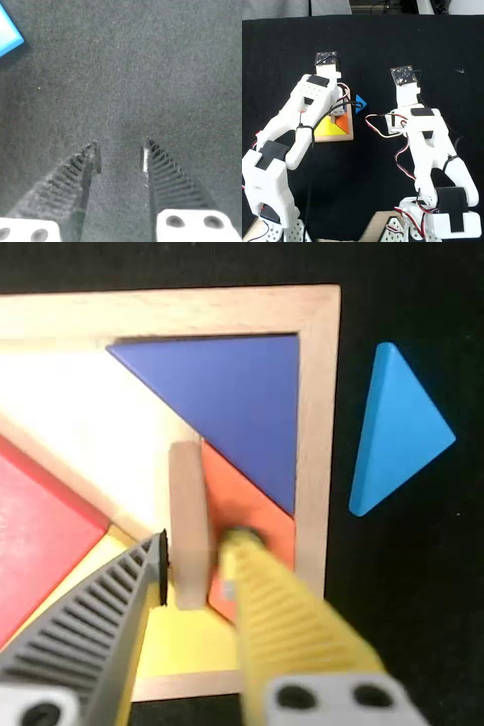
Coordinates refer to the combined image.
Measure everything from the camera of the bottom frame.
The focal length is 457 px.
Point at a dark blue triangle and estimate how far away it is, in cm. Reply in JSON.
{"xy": [227, 392], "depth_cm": 11.3}
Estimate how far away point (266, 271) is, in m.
0.107
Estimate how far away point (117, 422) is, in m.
0.118
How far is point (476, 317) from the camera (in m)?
0.110
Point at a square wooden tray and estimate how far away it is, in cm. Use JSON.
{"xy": [319, 392], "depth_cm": 11.3}
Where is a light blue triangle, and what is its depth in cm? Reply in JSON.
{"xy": [393, 428], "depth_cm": 11.7}
